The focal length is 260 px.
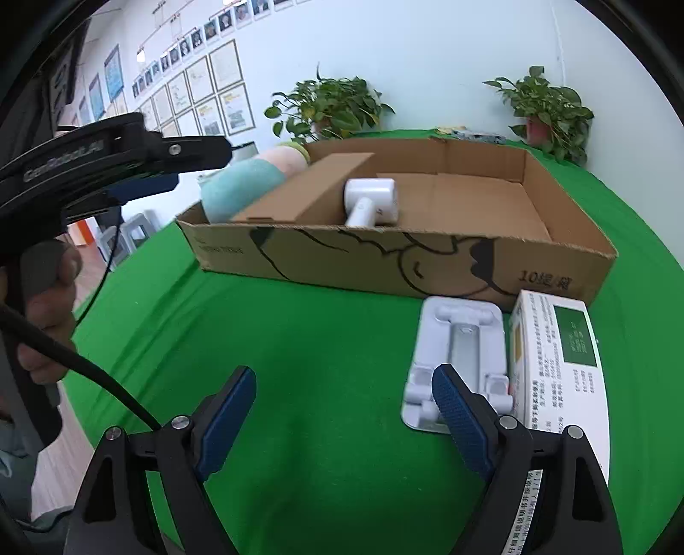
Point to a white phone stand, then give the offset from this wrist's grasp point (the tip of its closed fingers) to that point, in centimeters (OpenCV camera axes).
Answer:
(458, 350), offset (7.5, -0.1, 3.1)

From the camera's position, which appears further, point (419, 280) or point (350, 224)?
point (350, 224)

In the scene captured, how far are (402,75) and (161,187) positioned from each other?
126.1 cm

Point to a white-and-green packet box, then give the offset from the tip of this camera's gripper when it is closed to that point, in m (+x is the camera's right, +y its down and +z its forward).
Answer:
(556, 354), offset (0.136, 0.001, -0.004)

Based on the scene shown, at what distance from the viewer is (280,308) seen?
24.8 centimetres

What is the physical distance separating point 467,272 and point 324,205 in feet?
0.54

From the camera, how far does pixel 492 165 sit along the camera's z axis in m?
0.40

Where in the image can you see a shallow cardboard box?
(385, 264)

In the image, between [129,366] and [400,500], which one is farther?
[129,366]

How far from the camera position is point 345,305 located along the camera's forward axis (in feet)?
0.78

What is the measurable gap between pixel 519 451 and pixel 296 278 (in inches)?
9.49

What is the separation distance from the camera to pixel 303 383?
7.31 inches

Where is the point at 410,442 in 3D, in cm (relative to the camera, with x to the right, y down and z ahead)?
(4.2, 9.1, 14.2)

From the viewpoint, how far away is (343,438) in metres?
0.15

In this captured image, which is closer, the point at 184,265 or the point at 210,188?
the point at 210,188

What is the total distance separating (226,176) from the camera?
28.0 cm

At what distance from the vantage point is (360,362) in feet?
0.63

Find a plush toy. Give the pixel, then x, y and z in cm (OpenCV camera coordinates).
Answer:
[248,183], at (-11.4, -13.6, 28.2)

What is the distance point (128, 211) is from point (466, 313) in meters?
3.87

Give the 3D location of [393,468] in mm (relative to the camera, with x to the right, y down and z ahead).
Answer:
(30, 103, 131)

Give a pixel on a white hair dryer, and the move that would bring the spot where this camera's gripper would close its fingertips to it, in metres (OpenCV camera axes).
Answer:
(370, 200), offset (0.031, -0.150, 0.169)

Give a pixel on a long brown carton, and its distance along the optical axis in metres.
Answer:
(304,192), 0.279 metres

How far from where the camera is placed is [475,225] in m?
0.30
